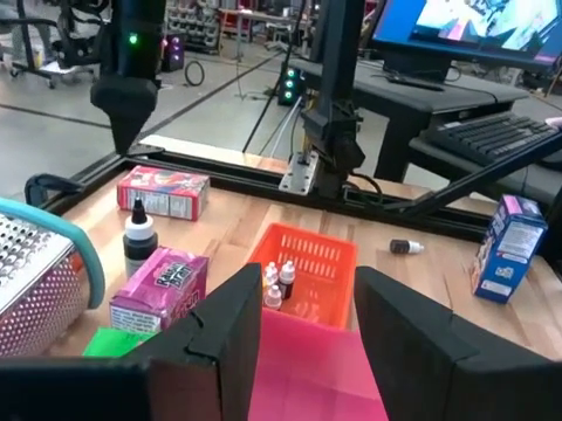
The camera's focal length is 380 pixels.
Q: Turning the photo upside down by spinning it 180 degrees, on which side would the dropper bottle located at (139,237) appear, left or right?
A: Right.
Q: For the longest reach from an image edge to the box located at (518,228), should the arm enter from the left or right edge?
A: Left.
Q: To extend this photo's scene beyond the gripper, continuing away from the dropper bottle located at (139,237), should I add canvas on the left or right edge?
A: Right.
